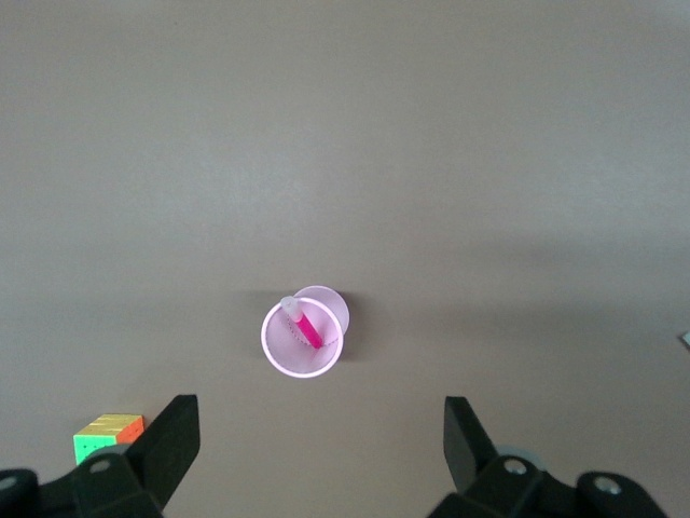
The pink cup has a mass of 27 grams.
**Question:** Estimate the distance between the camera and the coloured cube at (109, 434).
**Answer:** 0.541 meters

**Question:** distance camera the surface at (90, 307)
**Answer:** 0.583 meters

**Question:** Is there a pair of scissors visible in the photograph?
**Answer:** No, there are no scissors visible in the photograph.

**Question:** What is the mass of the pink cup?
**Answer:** The mass of the pink cup is 27 grams.

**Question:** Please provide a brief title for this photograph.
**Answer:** Tabletop Scene from a Gripper's View

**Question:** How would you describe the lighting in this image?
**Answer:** The lighting is soft and diffuse, with faint shadows and gentle reflections on the grey surface.

